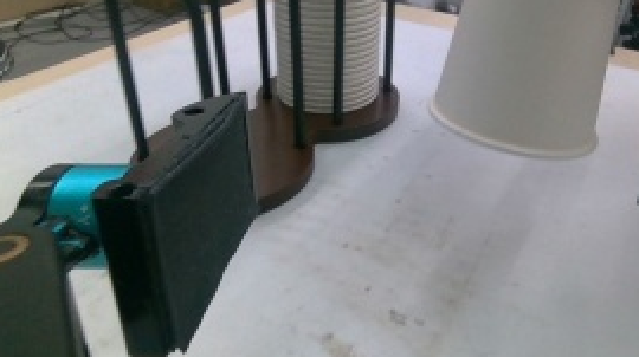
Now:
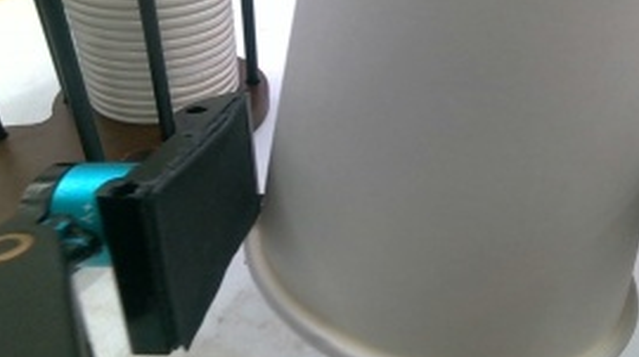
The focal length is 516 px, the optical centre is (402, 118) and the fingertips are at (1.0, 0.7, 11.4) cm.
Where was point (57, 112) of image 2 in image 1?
[260, 104]
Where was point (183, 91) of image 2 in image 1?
[349, 91]
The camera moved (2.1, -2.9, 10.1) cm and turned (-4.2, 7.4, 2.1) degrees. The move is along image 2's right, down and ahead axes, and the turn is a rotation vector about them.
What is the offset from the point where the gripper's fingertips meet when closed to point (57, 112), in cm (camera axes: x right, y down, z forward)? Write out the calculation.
In image 1: (260, 104)
Lens distortion: small
Without the rotation = (260, 104) rotated by (4.2, -7.4, -2.1) degrees = (183, 71)
Parallax in x = 183 - 57 = 126 px
Pixels from centre = 183 - 402 = -219 px
Depth = (focal length × move right - pixels from centre × move ahead) / parallax = (516 × 2.1 - (-219) × 10.1) / 126 = (1083.6 - (-2211.9)) / 126 = 3295.5 / 126 = 26.2 cm
Right of the camera ≈ -17.7 cm
Down from the camera ≈ -0.3 cm
Offset = (right, down, depth) - fingertips = (-17.7, -0.3, 26.2) - (1.0, 0.7, 11.4) = (-18.7, -1.0, 14.8) cm
Is that point where the fingertips would close? no
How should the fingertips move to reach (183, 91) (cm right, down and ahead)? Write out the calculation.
In image 1: (349, 91)
Lens distortion: small
Without the rotation = (349, 91) rotated by (4.2, -7.4, -2.1) degrees = (278, 55)
Parallax in x = 278 - 183 = 95 px
Pixels from centre = 278 - 402 = -124 px
Depth = (focal length × move right - pixels from centre × move ahead) / parallax = (516 × 2.1 - (-124) × 10.1) / 95 = (1083.6 - (-1252.4)) / 95 = 2336 / 95 = 24.6 cm
Right of the camera = (x - centre x) × depth / focal length = (183 - 402) × 24.6 / 516 = -10.4 cm
Down from the camera = (y - centre y) × depth / focal length = (91 - 118) × 24.6 / 516 = -1.3 cm
Offset = (right, down, depth) - fingertips = (-10.4, -1.3, 24.6) - (1.0, 0.7, 11.4) = (-11.4, -2.0, 13.2) cm
Is that point where the fingertips would close? no
